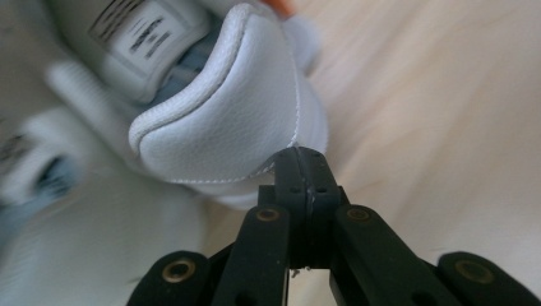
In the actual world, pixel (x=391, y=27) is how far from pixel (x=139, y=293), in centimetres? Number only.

21.3

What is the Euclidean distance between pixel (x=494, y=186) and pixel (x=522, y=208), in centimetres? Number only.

1.8

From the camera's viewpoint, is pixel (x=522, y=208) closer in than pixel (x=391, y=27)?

yes

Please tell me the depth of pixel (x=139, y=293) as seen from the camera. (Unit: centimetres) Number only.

5.0

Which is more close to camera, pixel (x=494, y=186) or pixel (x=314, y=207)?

pixel (x=314, y=207)

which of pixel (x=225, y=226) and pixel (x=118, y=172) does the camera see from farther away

pixel (x=225, y=226)

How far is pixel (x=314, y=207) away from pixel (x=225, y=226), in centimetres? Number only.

12.0

